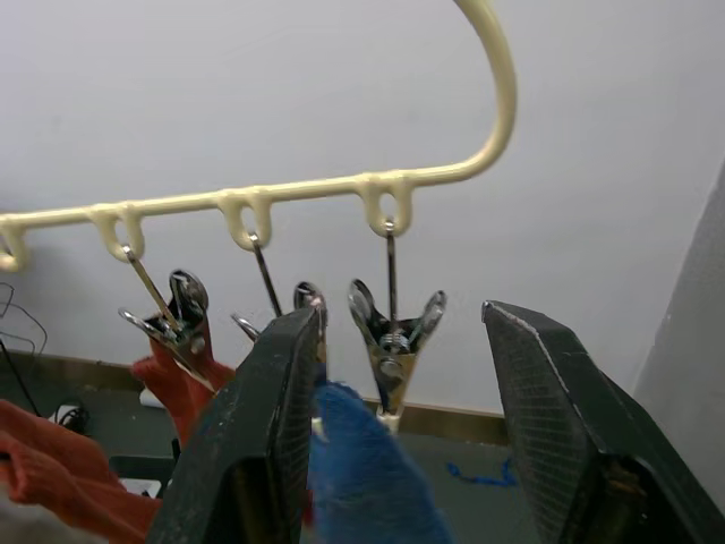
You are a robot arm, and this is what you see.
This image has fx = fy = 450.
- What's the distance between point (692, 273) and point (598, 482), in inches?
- Approximately 33.1in
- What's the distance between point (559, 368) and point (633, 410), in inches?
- Approximately 0.5in
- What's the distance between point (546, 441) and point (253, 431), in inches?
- Approximately 1.9in
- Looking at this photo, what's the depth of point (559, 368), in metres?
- Approximately 0.071m
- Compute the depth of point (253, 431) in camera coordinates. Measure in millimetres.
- Approximately 63mm
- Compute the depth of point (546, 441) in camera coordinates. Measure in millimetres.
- Approximately 73mm
